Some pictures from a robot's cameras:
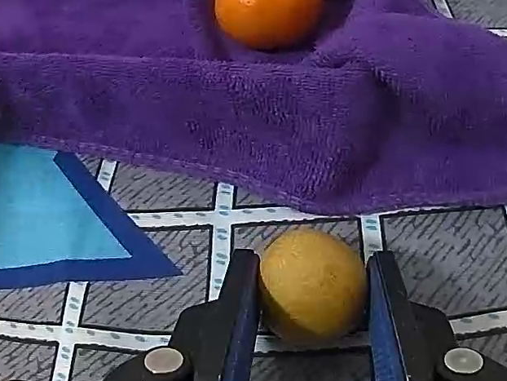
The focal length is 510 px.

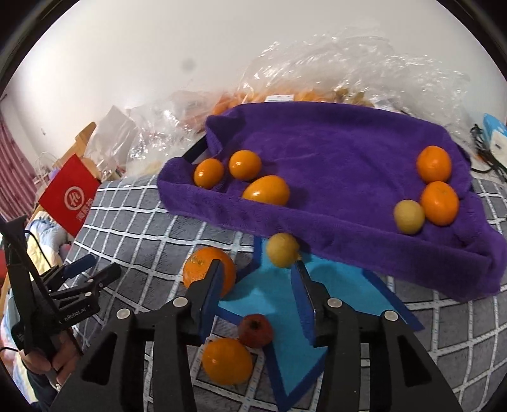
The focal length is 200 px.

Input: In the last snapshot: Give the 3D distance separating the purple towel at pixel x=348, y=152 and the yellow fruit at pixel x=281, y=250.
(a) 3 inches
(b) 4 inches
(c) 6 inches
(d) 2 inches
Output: c
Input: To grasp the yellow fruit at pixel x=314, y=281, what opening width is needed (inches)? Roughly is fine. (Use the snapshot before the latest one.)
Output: 1 inch
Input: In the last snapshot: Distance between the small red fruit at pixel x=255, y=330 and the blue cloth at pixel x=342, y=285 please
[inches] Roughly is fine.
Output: 3 inches
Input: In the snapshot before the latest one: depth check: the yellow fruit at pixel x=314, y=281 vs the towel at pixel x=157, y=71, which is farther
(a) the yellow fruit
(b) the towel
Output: b
